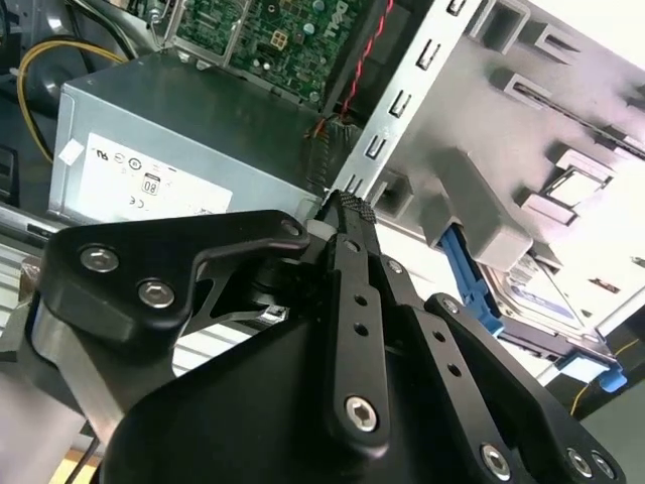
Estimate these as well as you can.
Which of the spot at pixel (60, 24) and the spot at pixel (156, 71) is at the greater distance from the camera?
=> The spot at pixel (60, 24) is further away.
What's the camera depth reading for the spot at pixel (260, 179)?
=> Somewhere near 8.4 inches.
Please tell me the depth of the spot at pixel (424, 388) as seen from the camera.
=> 3.2 inches or so.
